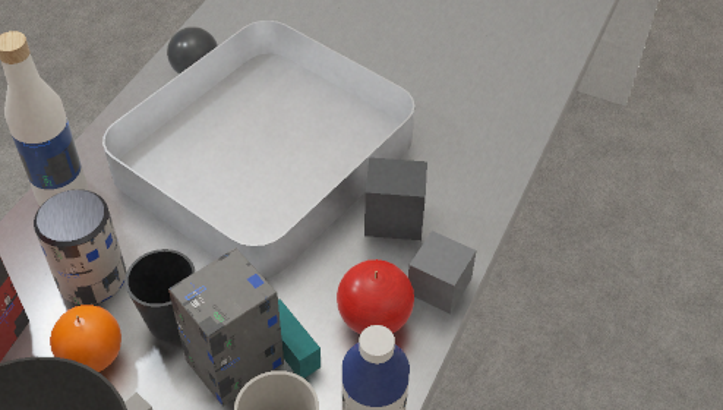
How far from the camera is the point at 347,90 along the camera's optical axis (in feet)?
4.006

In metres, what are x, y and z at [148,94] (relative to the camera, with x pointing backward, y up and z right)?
(-1.220, 0.142, -0.274)

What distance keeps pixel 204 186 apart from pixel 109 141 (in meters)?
0.122

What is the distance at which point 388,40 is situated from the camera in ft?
4.243

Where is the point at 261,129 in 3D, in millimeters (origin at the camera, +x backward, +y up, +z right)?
(-1178, 94, -124)

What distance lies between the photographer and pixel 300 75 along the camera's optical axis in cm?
124.2

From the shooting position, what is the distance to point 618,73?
238.5 centimetres

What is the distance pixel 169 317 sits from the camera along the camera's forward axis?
3.092 feet

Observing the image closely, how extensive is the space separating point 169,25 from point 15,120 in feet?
5.595

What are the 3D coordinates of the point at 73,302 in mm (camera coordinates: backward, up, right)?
(-1008, -103, -304)

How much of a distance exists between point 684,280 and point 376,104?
117.2 cm

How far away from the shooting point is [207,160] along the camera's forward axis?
114.4 centimetres

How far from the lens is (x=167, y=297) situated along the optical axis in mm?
1008

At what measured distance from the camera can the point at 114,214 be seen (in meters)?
1.093

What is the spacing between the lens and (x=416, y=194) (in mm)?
1019
